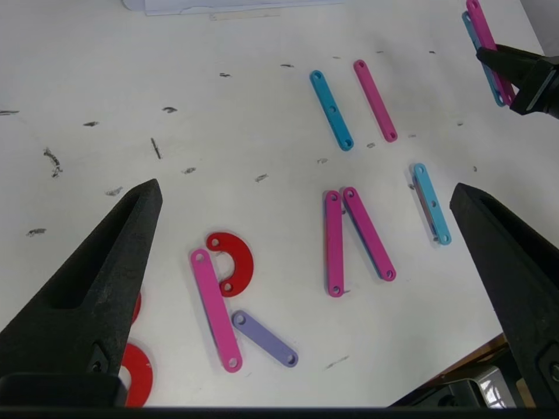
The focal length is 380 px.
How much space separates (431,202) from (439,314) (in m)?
0.153

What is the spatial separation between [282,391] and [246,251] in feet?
0.514

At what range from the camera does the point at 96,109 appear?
1.323ft

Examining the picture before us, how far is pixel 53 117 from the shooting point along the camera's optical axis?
386 millimetres

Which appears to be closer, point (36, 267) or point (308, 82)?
point (36, 267)

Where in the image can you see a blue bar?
(490,79)

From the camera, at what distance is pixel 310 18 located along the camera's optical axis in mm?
538

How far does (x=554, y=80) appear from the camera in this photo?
391 millimetres

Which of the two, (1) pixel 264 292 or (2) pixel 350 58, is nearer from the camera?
(1) pixel 264 292

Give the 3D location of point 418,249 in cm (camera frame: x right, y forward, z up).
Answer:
(19.0, 51.2, -5.4)

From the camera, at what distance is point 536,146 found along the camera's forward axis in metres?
0.652

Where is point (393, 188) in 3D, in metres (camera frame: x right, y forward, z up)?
(0.157, 0.520, 0.029)

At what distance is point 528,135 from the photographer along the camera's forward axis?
65.0 centimetres

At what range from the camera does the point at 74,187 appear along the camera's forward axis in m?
0.378

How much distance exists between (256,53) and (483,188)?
0.398 m

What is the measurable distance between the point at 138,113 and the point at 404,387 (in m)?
0.452

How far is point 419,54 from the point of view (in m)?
0.600
